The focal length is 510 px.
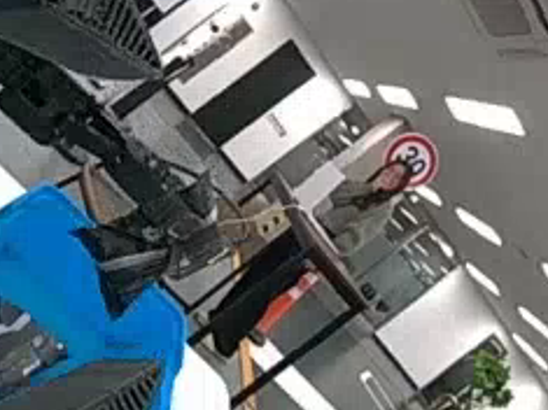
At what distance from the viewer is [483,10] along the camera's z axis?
3.17m

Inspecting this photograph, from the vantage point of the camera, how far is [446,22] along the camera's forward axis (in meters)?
3.67

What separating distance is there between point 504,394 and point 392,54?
4.85m

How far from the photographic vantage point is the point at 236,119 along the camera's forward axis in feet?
22.64

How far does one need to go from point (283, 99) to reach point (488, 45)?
3799mm

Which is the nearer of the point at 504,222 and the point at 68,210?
the point at 68,210

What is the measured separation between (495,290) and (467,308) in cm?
55.2

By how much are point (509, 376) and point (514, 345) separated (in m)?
0.44

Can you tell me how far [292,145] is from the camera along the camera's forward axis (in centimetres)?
699.6

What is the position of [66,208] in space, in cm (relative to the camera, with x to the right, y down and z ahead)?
(-23.0, 0.5, 60.7)

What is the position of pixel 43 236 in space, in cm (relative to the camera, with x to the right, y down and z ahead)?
(-25.4, 3.6, 60.4)

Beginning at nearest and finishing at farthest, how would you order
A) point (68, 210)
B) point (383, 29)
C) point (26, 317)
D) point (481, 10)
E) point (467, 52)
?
point (26, 317) → point (68, 210) → point (481, 10) → point (467, 52) → point (383, 29)

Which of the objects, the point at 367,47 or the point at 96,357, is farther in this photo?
the point at 367,47

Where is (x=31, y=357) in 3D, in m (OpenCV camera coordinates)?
(-0.194, 0.124, 0.435)

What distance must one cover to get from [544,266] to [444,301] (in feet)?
7.80

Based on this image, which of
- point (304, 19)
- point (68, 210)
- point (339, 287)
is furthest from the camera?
point (304, 19)

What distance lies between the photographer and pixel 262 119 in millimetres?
6929

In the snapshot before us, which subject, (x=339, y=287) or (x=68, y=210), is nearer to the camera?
(x=68, y=210)

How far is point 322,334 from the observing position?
195.2 centimetres

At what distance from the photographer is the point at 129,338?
652 mm

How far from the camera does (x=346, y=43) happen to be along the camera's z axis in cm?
575.9

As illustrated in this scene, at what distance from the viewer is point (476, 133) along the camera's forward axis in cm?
432.4

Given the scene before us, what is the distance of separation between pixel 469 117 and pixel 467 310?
3.70m
